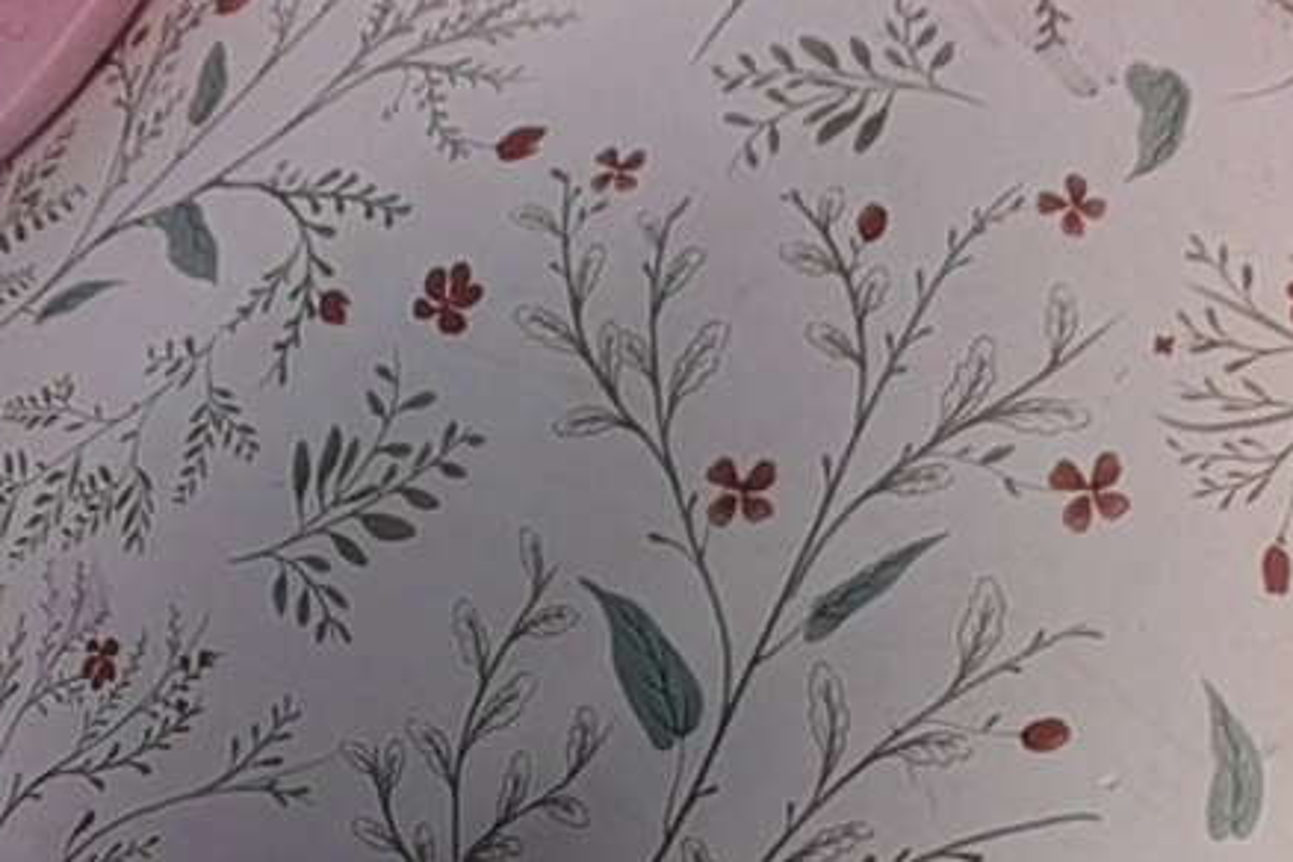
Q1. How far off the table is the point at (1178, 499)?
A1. 0.0 centimetres

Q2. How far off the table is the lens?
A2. 17.3 centimetres

